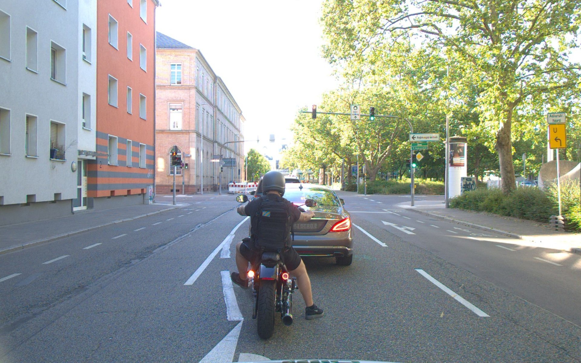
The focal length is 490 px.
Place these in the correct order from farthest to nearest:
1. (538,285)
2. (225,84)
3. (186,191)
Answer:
(225,84)
(186,191)
(538,285)

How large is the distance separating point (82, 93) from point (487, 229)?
653 inches

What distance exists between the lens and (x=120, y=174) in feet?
81.3

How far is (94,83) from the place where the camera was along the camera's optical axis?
21.5m

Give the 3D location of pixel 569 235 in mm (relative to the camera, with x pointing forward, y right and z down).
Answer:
(13651, 7649, 1509)

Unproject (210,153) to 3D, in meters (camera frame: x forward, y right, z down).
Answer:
(57.67, -10.04, -2.86)

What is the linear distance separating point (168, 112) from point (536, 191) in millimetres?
37810

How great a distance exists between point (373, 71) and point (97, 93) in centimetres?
1276

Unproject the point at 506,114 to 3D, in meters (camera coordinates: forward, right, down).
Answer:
(21.05, 9.10, -2.62)

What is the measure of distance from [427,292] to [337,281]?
1358 millimetres

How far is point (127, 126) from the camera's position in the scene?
2585cm

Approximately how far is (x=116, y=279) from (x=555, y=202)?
1420 centimetres

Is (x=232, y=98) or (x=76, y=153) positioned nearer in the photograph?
(x=76, y=153)

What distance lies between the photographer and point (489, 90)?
809 inches

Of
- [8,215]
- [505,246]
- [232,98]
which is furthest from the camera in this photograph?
[232,98]

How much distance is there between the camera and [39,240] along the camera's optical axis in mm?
12479

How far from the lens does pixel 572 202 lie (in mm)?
15324

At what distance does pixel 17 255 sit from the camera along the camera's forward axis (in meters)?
10.4

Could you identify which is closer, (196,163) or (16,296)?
(16,296)

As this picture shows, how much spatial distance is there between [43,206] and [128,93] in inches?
405

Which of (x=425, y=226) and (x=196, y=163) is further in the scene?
(x=196, y=163)

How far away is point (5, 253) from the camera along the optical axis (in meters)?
10.7

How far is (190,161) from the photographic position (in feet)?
158
